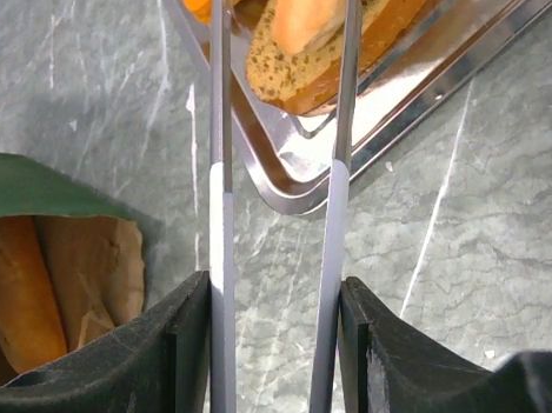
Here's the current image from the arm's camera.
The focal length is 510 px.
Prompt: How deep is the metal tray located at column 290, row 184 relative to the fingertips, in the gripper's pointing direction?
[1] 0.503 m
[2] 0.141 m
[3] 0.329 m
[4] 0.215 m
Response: [2]

